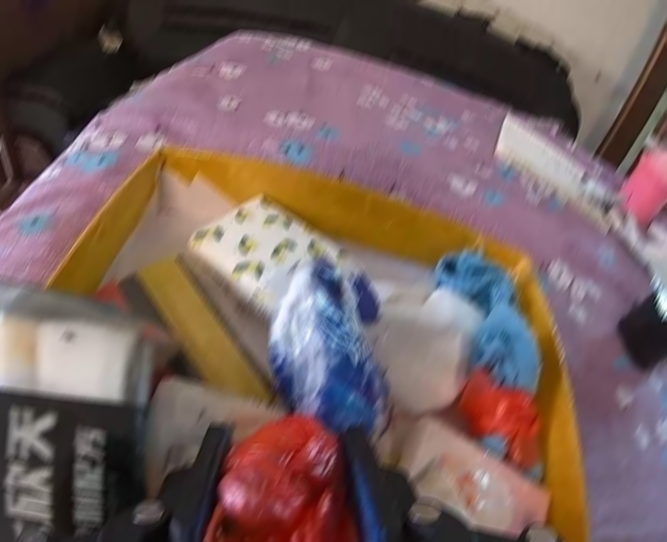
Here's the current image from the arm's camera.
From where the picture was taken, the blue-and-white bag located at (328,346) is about 4.9 in away.
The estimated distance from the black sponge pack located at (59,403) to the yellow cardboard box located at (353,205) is 7.0 in.
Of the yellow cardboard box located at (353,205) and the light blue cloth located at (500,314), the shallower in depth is the light blue cloth.
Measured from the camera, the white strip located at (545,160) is 20.4 in away.
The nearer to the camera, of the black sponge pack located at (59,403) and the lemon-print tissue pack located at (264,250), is the black sponge pack.
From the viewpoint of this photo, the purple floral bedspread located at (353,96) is 17.8 in away.
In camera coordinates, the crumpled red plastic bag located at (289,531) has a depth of 3.1 in.
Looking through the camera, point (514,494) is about 5.2 in away.
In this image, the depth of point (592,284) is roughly 12.9 in.
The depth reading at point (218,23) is 47.3 in.
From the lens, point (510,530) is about 4.8 in away.
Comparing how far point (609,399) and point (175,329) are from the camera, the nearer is point (175,329).
